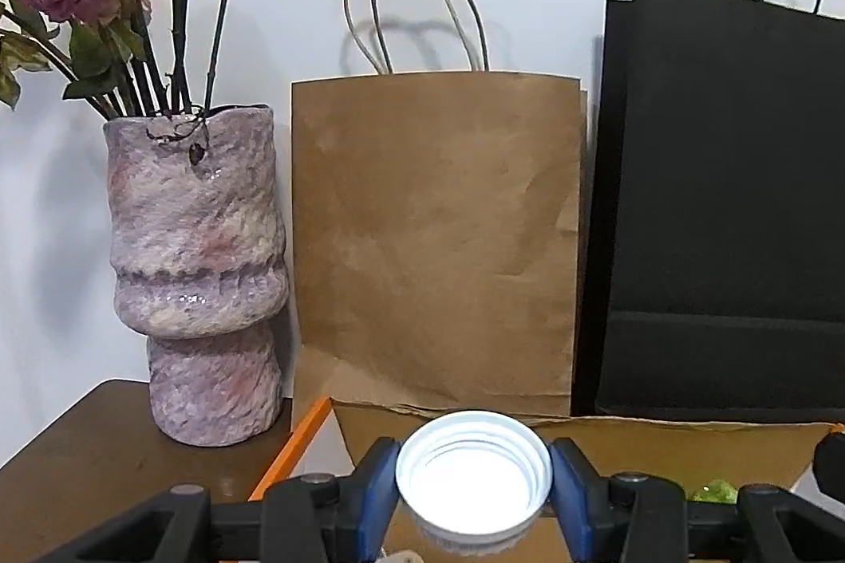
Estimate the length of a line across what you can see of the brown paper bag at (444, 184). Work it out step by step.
Physical size ≈ 20.6 cm
Edge pixels: (292, 177), (579, 191)
Size in pixels = √((579 - 292)² + (191 - 177)²) = 287 px
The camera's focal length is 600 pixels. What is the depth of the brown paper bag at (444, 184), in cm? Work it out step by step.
Distance = focal length · physical size / size in pixels = 600 · 20.6 / 287 = 43.1 cm
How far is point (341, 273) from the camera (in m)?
0.422
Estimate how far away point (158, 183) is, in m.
0.332
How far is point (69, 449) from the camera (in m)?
0.380
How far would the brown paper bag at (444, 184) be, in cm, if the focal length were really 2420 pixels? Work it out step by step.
Distance = focal length · physical size / size in pixels = 2420 · 20.6 / 287 = 173.7 cm
